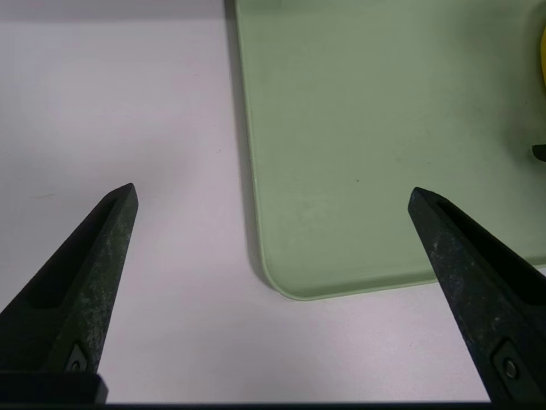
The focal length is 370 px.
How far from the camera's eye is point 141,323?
0.26m

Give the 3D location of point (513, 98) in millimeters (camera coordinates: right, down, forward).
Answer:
(215, -95, 346)

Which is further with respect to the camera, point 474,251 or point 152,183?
point 152,183

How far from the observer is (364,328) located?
11.62 inches

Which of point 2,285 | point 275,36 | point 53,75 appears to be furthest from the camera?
point 275,36

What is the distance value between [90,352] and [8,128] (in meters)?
0.24

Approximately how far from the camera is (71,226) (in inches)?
9.85

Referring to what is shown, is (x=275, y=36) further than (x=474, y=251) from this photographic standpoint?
Yes

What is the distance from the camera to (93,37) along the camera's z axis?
266 mm

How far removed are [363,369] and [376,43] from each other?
268 mm

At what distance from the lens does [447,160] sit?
12.77 inches

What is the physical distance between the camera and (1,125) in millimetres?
245

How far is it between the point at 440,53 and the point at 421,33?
0.080 feet

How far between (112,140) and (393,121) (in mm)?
227

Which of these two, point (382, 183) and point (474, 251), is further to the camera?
point (382, 183)

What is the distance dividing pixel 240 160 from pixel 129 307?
0.14 metres

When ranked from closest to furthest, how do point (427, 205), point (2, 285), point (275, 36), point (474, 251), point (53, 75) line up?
1. point (474, 251)
2. point (427, 205)
3. point (2, 285)
4. point (53, 75)
5. point (275, 36)

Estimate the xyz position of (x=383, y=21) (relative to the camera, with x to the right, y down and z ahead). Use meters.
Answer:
(0.094, -0.157, 0.323)

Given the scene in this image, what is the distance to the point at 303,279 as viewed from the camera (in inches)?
11.24

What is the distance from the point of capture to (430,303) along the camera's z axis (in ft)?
1.02

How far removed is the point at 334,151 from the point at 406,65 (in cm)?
10.3

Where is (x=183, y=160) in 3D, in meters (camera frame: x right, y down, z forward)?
(-0.068, -0.034, 0.274)

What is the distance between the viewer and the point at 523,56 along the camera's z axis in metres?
0.35
